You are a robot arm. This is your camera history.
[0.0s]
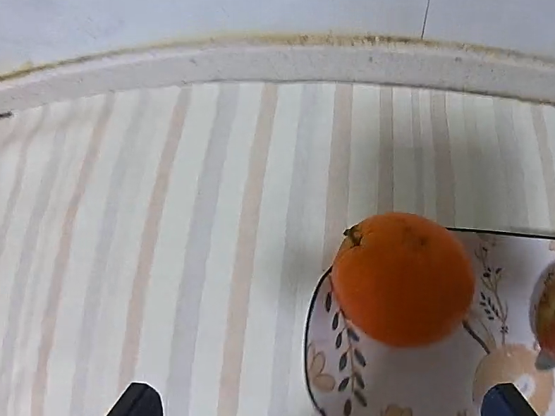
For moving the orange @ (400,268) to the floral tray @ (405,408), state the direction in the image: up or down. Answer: down
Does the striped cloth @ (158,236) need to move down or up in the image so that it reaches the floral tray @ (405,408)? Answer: down
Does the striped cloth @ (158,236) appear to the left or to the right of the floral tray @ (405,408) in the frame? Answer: left
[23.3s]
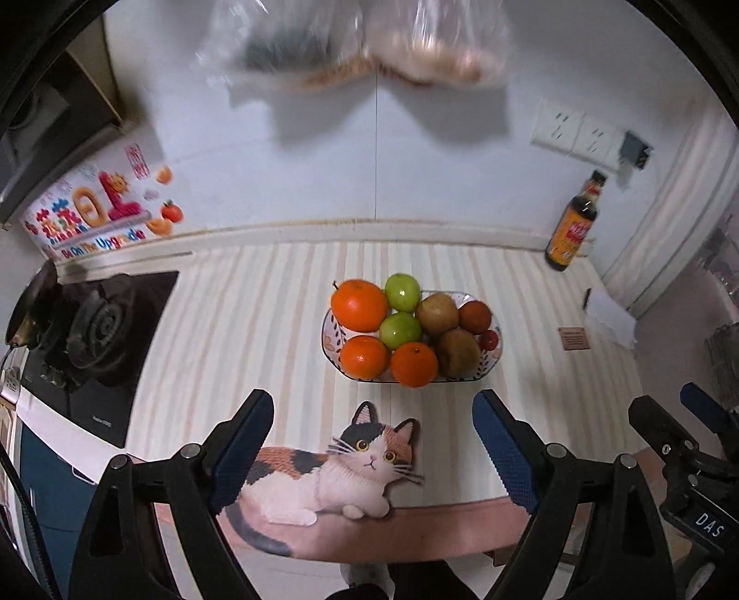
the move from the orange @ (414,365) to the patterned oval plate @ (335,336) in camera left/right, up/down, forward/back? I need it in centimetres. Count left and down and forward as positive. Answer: 11.0, -3.1, 8.2
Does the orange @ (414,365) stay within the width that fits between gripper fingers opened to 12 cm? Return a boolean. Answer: True
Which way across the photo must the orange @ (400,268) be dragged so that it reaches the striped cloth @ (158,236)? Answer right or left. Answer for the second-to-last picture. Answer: left
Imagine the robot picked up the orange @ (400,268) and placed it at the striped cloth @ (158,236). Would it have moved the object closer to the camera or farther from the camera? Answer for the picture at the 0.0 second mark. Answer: farther
